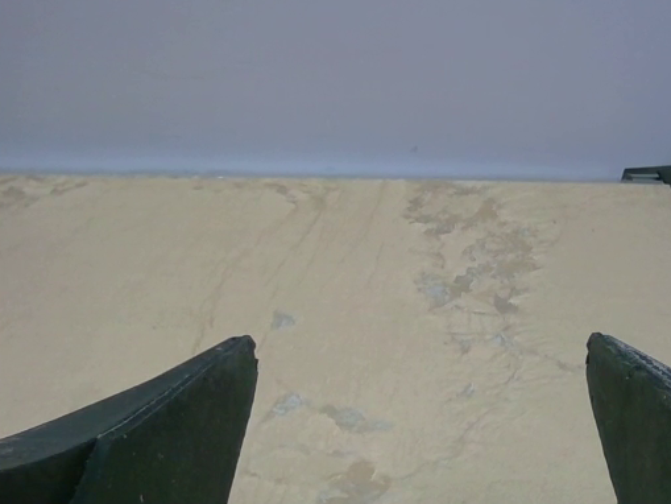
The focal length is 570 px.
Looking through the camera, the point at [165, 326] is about 399 millimeters away.
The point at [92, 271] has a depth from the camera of 448 millimeters.
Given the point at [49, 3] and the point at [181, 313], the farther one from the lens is the point at [49, 3].
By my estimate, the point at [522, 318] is 383 millimeters from the camera.
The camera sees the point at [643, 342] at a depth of 358 millimeters.
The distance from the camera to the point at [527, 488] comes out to 287 millimeters.
